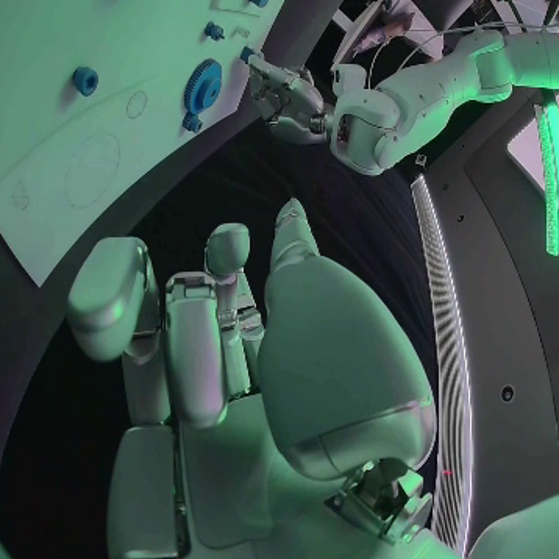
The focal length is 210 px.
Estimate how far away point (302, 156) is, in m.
1.282
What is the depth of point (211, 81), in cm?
20.3
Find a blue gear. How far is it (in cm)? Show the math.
Location: (205, 85)
Opposite edges: (194, 114), (212, 60)
Size in the image = √((212 − 194)² + (114 − 60)²) = 57 px
Real size ≈ 5.9 cm
Depth = focal length × real size ÷ size in the image = 210 × 5.9 ÷ 57 = 21.7 cm
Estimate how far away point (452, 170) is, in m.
1.989
